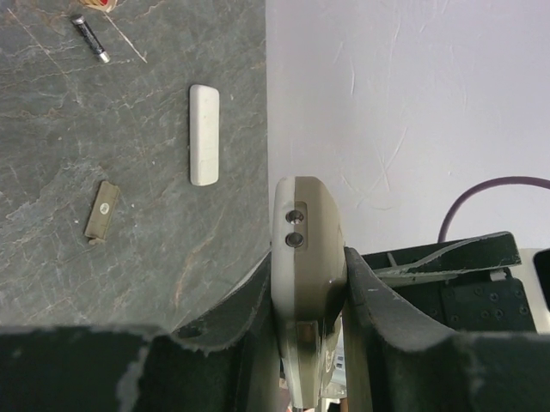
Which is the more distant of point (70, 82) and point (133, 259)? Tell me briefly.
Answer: Probably point (133, 259).
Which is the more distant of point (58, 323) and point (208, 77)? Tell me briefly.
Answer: Probably point (208, 77).
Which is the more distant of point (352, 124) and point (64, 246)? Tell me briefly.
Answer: Probably point (352, 124).
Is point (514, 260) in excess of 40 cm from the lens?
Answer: No.
